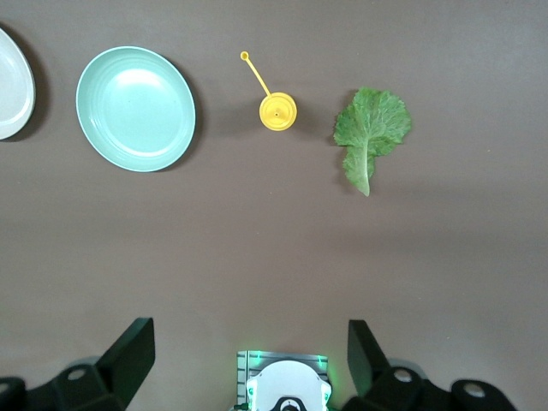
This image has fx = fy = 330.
- Is the list [the yellow squeeze bottle located at (278, 111), the green lettuce leaf] already sorted by image x from largest to smallest, with x growing rightward?
- no
- Relative to the green lettuce leaf, is the camera's pointing error a leftward one?
- yes
